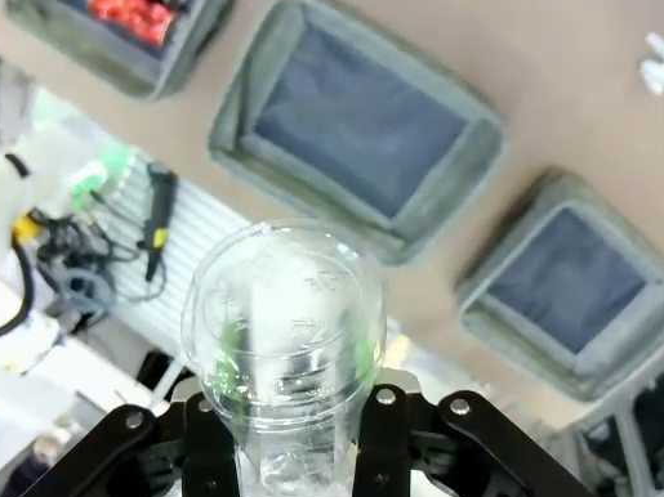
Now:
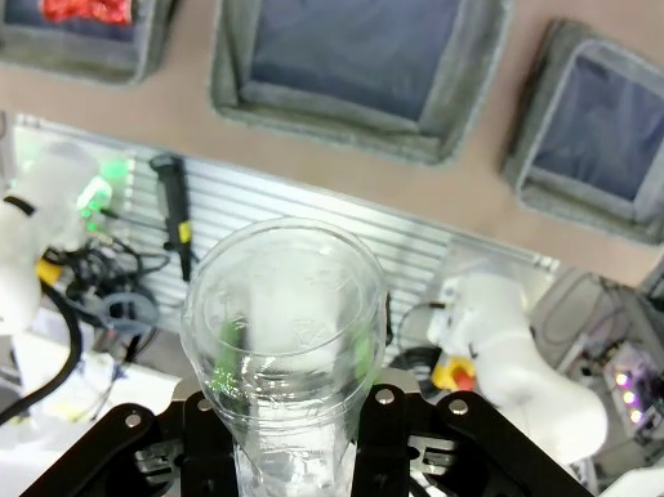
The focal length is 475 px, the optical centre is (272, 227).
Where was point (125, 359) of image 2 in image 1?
[71, 331]
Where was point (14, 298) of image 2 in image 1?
out of view
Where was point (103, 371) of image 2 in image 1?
[47, 334]
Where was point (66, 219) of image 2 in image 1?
[55, 190]
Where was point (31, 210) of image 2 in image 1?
[26, 173]
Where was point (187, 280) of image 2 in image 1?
[148, 279]
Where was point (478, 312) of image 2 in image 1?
hidden
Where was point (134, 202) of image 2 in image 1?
[124, 195]
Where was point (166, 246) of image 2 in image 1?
[139, 244]
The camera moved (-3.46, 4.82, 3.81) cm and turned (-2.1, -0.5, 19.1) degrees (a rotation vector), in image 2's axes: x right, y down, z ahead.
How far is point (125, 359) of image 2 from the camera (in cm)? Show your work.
Match in image 1: (71, 331)
Lens distortion: too large to triangulate
Depth by eye ≈ 100.5 cm
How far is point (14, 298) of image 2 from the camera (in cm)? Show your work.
Match in image 1: out of view, so can't triangulate
Depth by eye ≈ 53.3 cm
